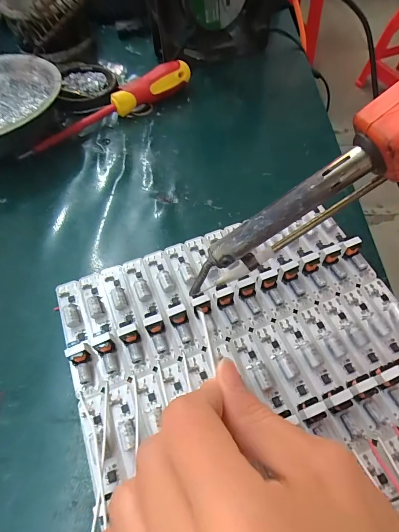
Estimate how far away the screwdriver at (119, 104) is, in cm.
29.8
